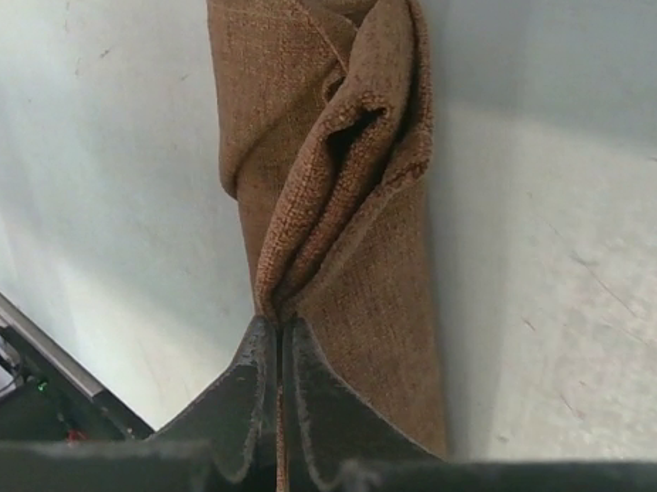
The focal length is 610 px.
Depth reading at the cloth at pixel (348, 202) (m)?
around 0.152 meters
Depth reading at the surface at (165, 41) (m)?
around 0.253 meters
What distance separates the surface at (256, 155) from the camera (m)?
around 0.202 meters
